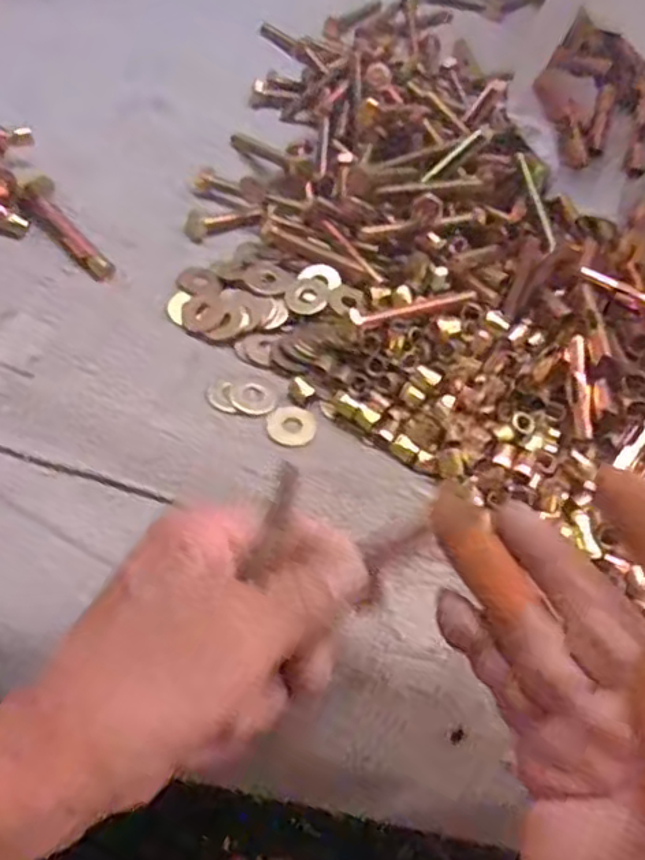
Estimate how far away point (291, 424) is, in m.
0.35
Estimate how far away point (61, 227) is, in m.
0.39
